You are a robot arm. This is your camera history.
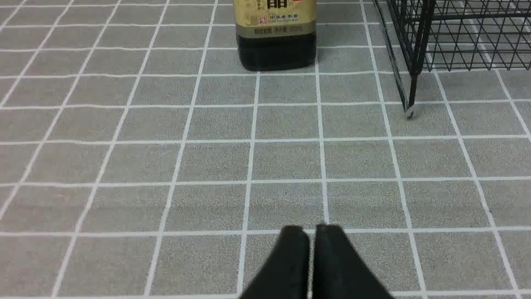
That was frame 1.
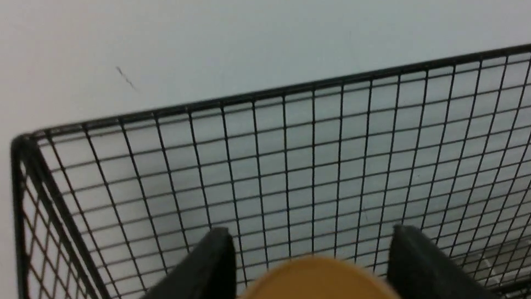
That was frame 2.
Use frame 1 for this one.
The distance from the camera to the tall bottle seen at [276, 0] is 36.3 centimeters.
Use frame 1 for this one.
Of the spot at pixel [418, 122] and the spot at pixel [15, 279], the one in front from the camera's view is the spot at pixel [15, 279].
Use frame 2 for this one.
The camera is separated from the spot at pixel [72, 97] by 25.6 centimeters.
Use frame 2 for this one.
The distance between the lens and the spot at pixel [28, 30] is 23.2 centimeters.
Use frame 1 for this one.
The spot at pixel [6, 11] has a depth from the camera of 50.0 centimeters.
